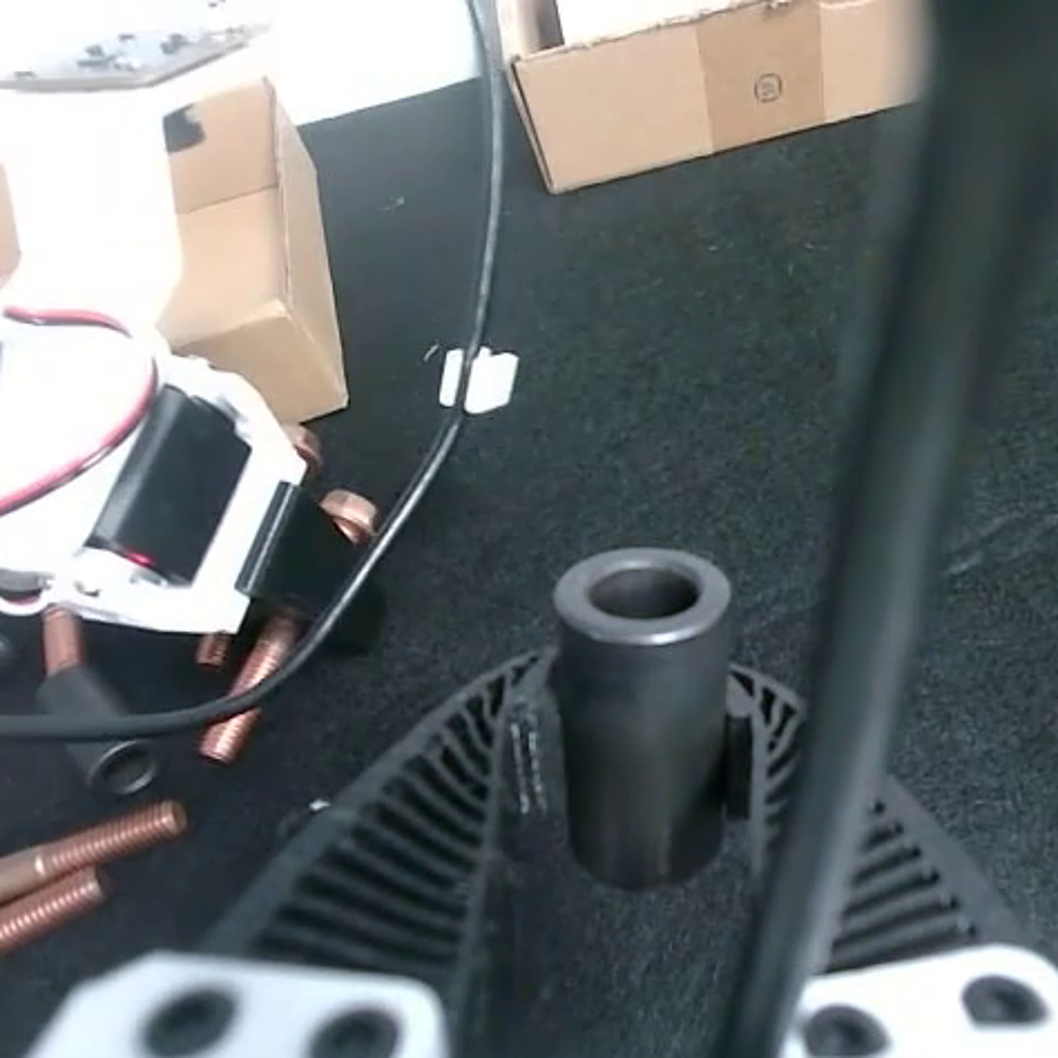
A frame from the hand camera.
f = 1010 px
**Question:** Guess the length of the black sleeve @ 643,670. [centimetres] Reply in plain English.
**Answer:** It's 4.1 cm long.

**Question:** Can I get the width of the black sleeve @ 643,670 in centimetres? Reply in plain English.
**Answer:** Around 1.9 cm across.

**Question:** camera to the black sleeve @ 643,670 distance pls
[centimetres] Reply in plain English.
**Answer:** Roughly 10.3 cm.

